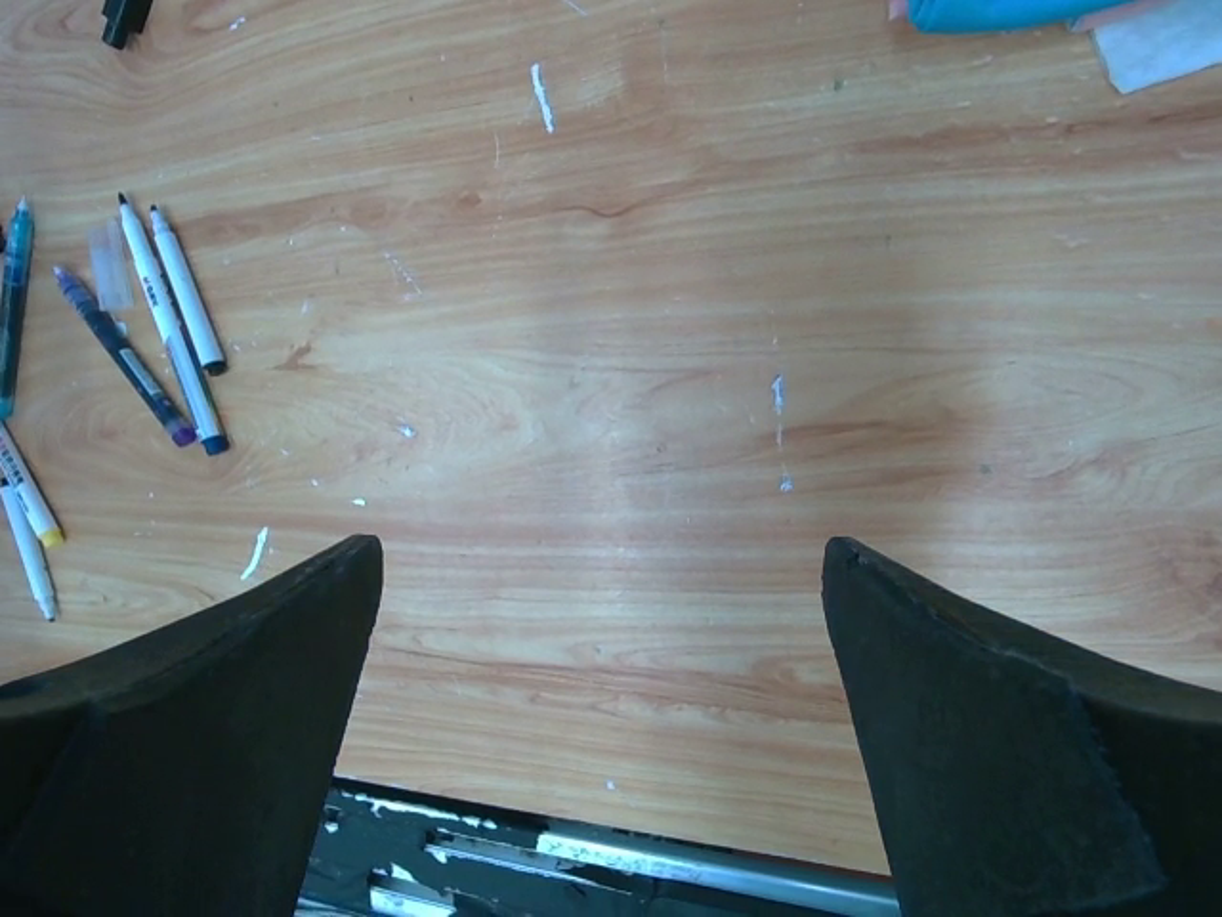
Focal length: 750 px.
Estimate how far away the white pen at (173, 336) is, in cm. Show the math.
True span ≈ 13.4 cm
Edge pixels: (119, 196), (218, 453)
Span in pixels = √((218 − 119)² + (453 − 196)²) = 275 px
Depth = focal length × true span / span in pixels = 750 × 13.4 / 275 = 36.5 cm
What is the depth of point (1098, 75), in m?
0.22
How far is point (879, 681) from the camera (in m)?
0.12
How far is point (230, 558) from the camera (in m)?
0.37
